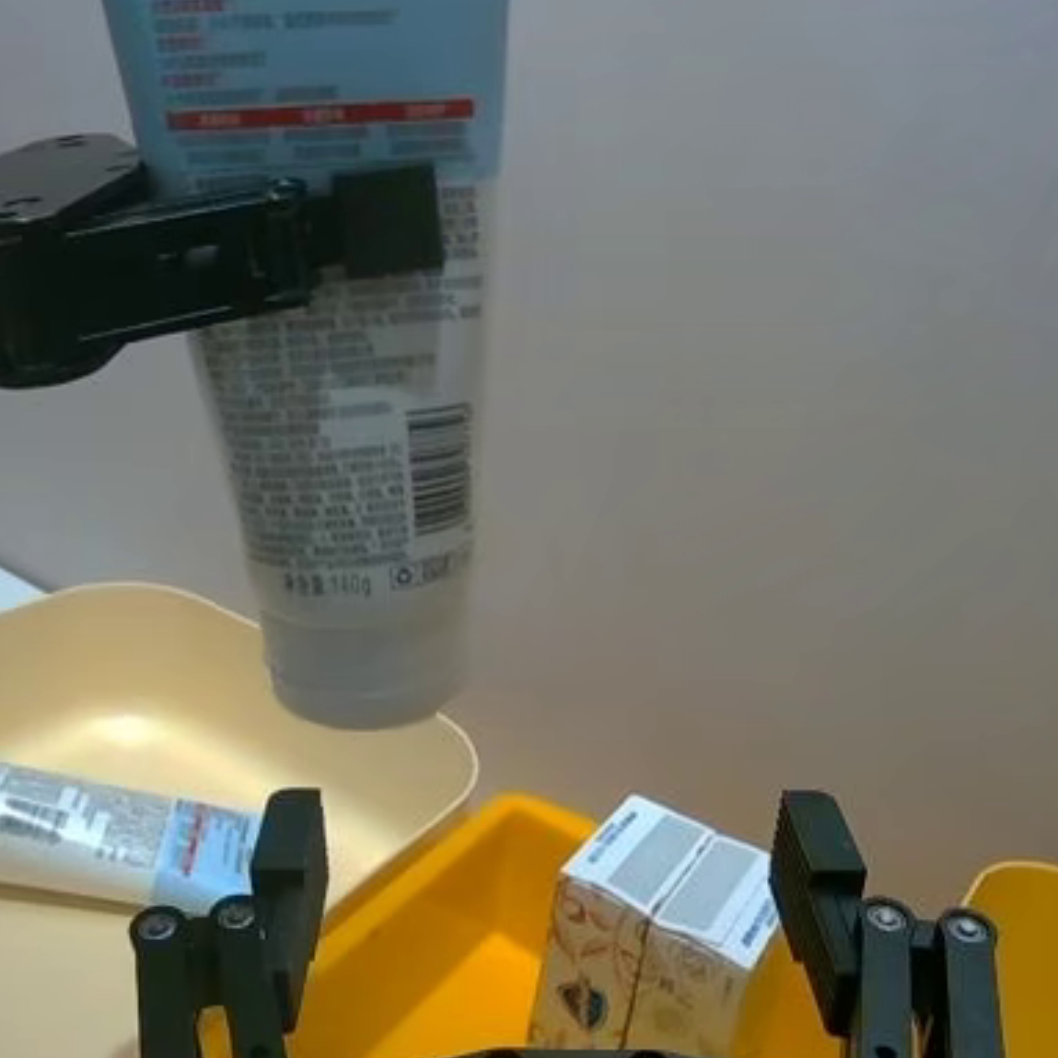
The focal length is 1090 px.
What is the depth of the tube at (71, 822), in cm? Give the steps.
Physical span: about 4.6 cm
Opposite edges: (58, 890), (79, 782)
Span in pixels = sqrt((79 - 58)^2 + (890 - 782)^2) = 110 px
Distance = focal length * physical span / span in pixels = 1090 * 4.6 / 110 = 45.6 cm
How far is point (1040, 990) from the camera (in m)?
0.40
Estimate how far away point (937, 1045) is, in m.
0.14
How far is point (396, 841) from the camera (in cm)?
52.8
